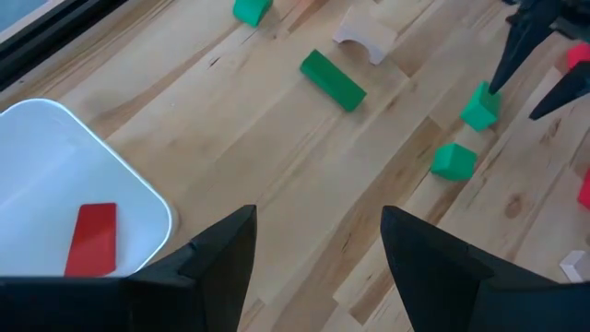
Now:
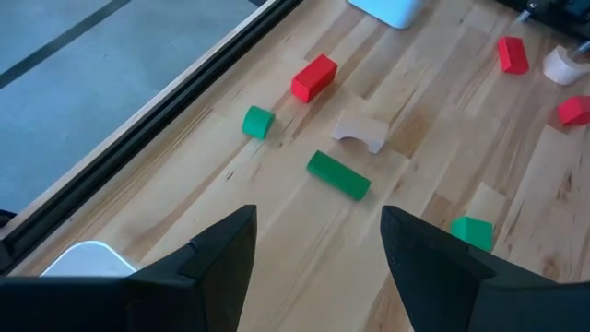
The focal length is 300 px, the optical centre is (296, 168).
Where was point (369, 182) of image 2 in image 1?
[364, 93]
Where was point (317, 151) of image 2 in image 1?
[314, 51]
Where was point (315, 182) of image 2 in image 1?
[307, 84]
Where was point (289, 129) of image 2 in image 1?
[286, 20]
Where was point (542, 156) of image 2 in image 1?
[539, 98]
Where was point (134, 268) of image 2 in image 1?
[98, 138]
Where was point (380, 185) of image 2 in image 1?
[374, 100]
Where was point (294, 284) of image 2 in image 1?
[271, 185]
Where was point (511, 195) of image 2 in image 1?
[499, 133]
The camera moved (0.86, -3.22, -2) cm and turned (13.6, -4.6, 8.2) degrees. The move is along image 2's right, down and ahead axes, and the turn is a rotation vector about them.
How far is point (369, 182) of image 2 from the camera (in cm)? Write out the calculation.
In image 1: (364, 93)
Lens distortion: small
With the camera's turn undone = (364, 93) rotated by (-13.6, 4.6, -8.2) degrees = (381, 154)
Shift in y = 154 - 182 = -28 px
Pixels from centre = 154 - 168 = -14 px
Depth = (focal length × move down - pixels from centre × move ahead) / shift = (300 × (-3.22) - (-14) × (-2)) / (-28) = (-966 - 28) / (-28) = -994 / (-28) = 35.5 cm
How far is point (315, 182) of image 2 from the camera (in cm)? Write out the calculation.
In image 1: (307, 84)
Lens distortion: small
With the camera's turn undone = (307, 84) rotated by (-13.6, 4.6, -8.2) degrees = (324, 155)
Shift in y = 155 - 182 = -27 px
Pixels from centre = 155 - 168 = -13 px
Depth = (focal length × move down - pixels from centre × move ahead) / shift = (300 × (-3.22) - (-13) × (-2)) / (-27) = (-966 - 26) / (-27) = -992 / (-27) = 36.7 cm
